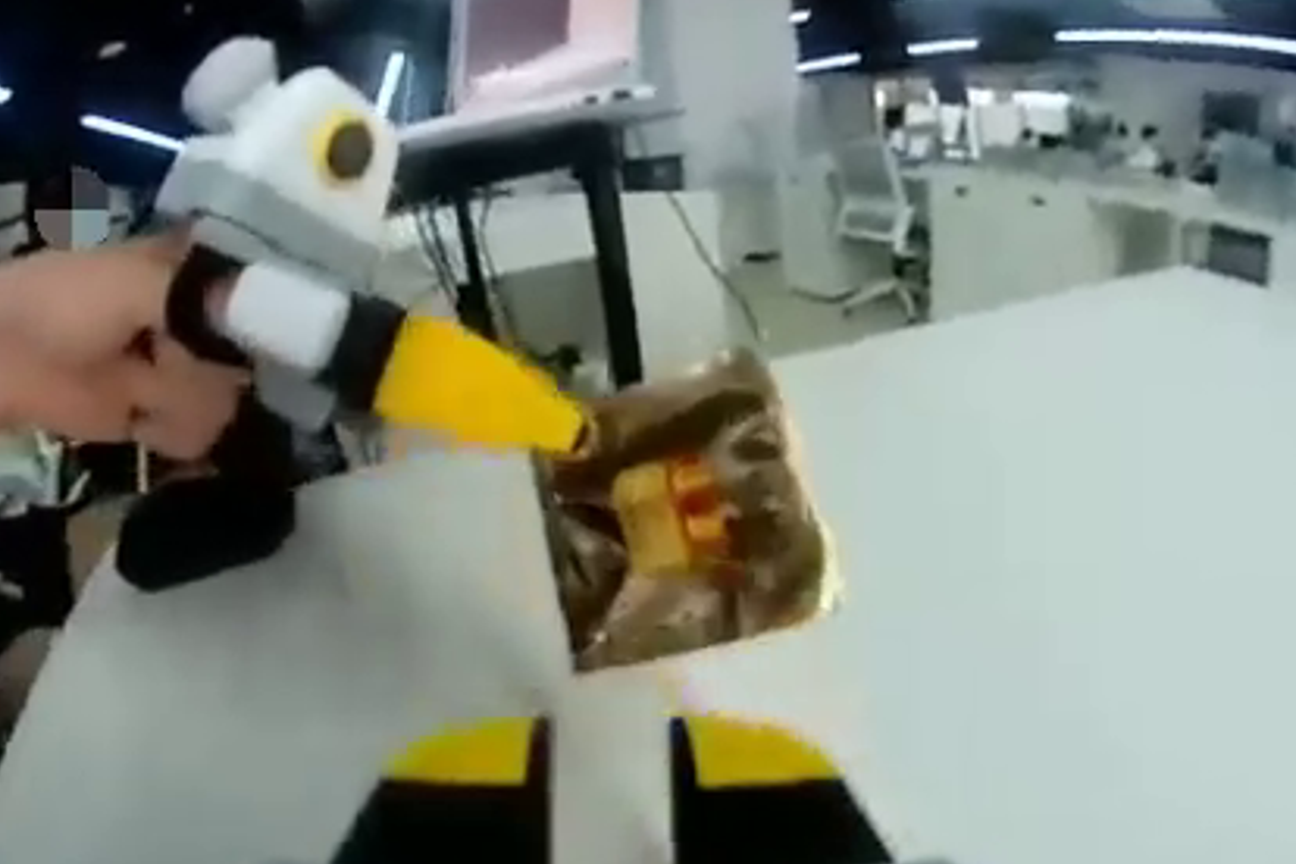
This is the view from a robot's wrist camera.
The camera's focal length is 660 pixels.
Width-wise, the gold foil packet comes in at 0.063 m.
